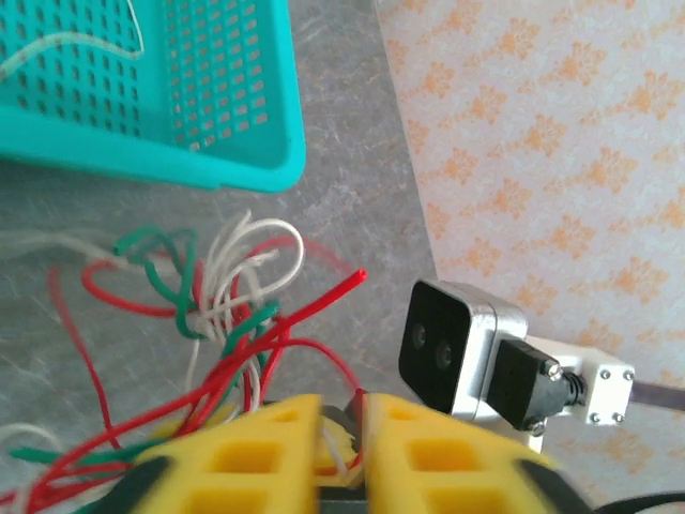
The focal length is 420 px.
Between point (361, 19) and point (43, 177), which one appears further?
point (361, 19)

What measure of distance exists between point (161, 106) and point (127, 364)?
0.568ft

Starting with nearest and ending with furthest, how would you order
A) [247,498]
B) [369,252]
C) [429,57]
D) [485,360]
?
[247,498] < [485,360] < [369,252] < [429,57]

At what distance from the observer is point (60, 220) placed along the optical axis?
23.4 centimetres

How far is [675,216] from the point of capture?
48.8cm

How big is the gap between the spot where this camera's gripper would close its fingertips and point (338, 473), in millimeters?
39

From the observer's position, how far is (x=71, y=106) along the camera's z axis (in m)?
0.248

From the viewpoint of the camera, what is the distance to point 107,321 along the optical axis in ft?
0.797

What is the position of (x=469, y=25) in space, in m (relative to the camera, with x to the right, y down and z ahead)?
(0.196, -0.345, 0.618)

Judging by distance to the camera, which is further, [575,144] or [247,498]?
[575,144]

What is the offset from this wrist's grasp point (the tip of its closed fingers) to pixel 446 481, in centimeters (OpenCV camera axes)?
(1.4, -0.3, -3.4)

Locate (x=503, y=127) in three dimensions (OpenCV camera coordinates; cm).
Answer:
(23.8, -18.6, 60.0)

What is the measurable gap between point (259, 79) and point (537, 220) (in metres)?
0.465

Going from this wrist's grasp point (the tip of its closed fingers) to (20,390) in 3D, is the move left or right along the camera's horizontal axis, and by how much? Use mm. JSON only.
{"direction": "left", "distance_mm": 157}

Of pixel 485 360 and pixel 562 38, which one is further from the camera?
pixel 562 38

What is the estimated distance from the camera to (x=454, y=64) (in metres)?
0.636

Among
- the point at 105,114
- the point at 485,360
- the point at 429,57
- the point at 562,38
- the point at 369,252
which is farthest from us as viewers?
the point at 429,57

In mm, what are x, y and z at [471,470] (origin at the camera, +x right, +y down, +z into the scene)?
(22, 35, 69)

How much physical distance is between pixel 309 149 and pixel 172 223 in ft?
0.590

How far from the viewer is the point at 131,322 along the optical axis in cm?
25.3

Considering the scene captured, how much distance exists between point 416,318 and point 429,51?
2.032 feet

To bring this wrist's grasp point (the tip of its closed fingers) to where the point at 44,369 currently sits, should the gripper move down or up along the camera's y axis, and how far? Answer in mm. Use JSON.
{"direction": "down", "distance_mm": 23}

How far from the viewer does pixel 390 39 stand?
2.294 feet

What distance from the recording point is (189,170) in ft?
0.602

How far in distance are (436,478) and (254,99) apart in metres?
0.240

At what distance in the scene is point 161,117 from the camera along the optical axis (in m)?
0.289

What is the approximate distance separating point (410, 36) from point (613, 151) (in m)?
0.356
